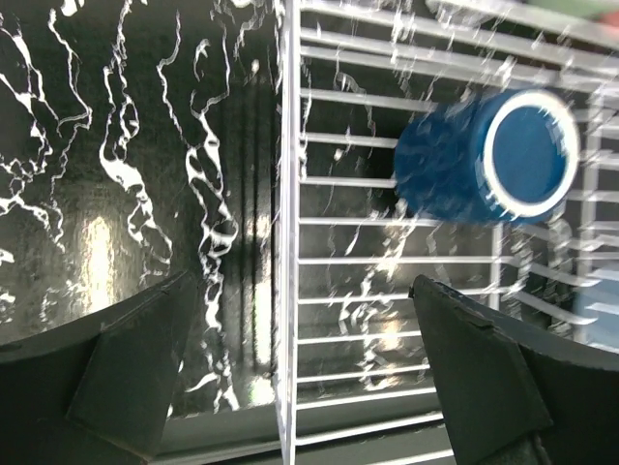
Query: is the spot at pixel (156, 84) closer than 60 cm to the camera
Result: yes
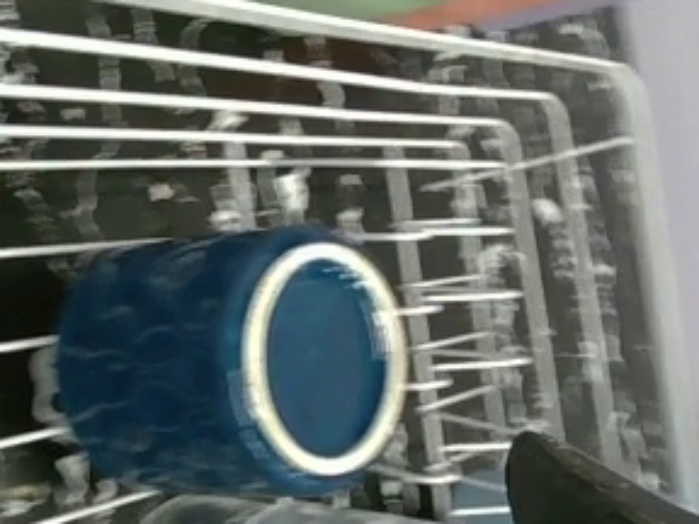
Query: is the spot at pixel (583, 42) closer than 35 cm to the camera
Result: no
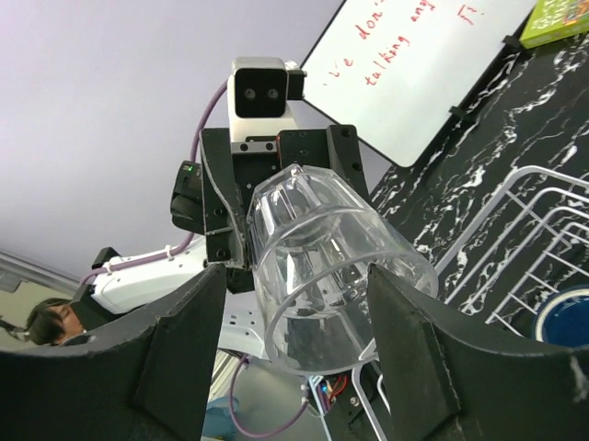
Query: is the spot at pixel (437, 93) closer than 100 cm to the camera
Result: yes
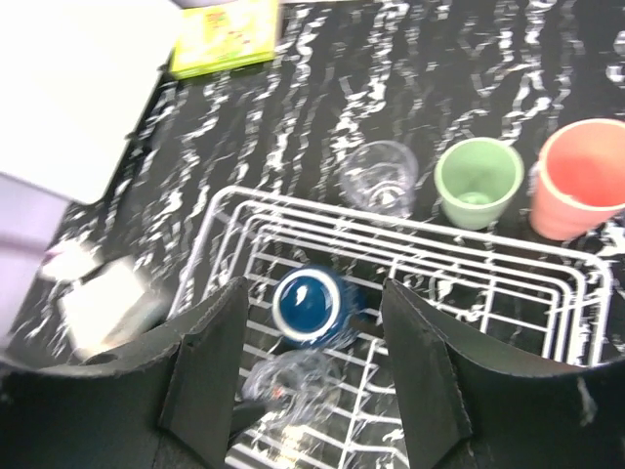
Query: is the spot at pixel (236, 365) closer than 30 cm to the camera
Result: yes
